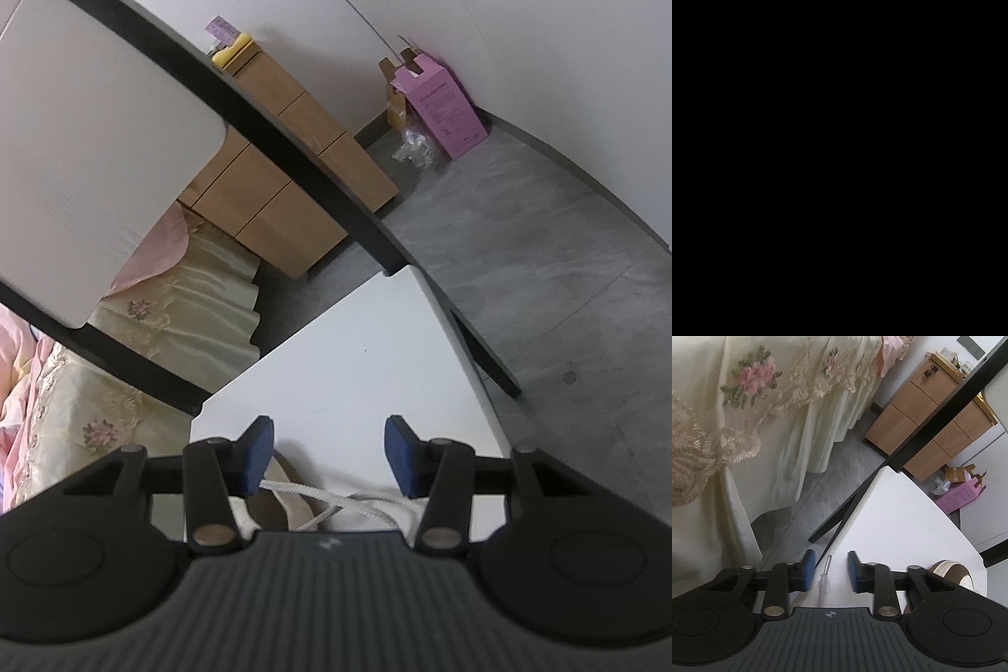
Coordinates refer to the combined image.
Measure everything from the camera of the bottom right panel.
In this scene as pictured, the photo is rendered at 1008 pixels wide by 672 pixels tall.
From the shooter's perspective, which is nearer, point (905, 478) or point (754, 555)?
point (754, 555)

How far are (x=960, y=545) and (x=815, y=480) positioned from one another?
562 millimetres

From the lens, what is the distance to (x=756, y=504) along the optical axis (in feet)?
1.029

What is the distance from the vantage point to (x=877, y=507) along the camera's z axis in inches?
9.48

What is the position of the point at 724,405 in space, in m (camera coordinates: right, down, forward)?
(-0.079, -0.069, 0.104)

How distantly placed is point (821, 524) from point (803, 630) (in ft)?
1.608

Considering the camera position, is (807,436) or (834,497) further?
(834,497)

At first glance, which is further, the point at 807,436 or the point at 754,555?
the point at 807,436

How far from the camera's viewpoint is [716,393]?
0.092 metres

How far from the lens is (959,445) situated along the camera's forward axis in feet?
2.461

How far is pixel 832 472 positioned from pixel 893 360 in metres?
0.586

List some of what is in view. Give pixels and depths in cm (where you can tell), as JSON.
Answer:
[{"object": "wooden drawer cabinet", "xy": [916, 421]}, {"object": "white table", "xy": [898, 517], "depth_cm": 25.2}, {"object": "embroidered cream cover", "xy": [704, 426], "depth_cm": 9.8}]

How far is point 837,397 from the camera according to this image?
0.355 m

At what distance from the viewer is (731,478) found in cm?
15.0

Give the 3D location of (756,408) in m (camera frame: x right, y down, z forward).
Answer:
(-0.074, -0.087, 0.147)

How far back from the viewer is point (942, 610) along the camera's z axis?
0.055 metres

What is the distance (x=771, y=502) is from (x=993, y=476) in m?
1.159

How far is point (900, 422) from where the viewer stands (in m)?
0.805
